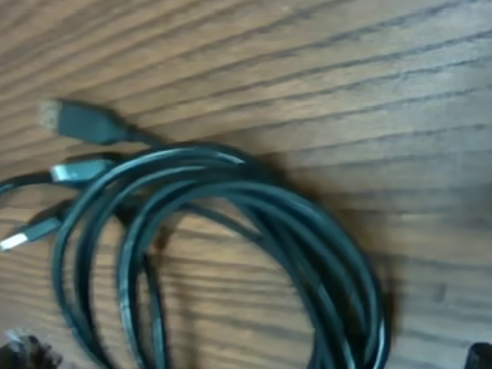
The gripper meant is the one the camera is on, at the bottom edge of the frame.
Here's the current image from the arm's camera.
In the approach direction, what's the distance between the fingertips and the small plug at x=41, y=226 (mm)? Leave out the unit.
109

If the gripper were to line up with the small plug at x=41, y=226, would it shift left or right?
left

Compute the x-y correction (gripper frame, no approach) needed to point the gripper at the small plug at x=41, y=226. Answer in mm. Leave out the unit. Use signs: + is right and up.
[-93, -31]

